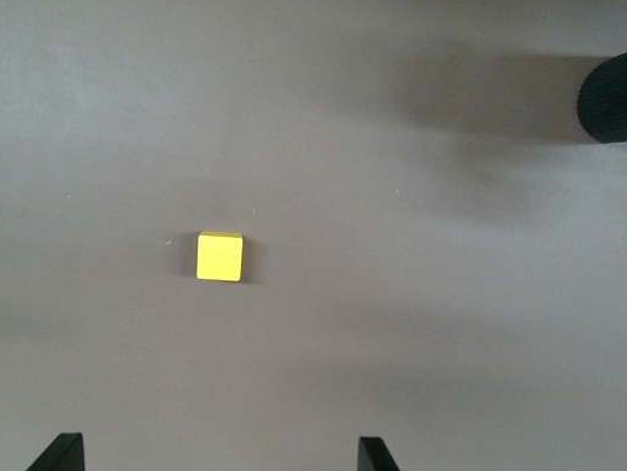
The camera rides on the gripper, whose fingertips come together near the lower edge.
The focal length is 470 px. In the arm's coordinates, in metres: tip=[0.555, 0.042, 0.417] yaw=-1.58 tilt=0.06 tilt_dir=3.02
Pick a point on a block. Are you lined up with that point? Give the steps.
Block: pixel (220, 255)
Where the gripper would land: (246, 268)
Error right in the picture ≈ -0.028 m
Error up in the picture ≈ 0.023 m
Picture right, in the arm's axes = (cos(yaw), sin(yaw)) = (cos(-1.58), sin(-1.58)) = (-0.009, -1.000)
Picture up, in the arm's axes = (-sin(yaw), cos(yaw)) = (1.000, -0.009)
Move = error right · picture right + error up · picture up = -0.028 · (-0.009, -1.000) + 0.023 · (1.000, -0.009) = (0.023, 0.028) m
Goal = tip + move = (0.555, 0.042) + (0.023, 0.028) = (0.578, 0.070) m
Distance to move = √(0.023² + 0.028²) = 0.036 m
Lined up (within 0.02 m)? 0.036 ≥ 0.02, so no
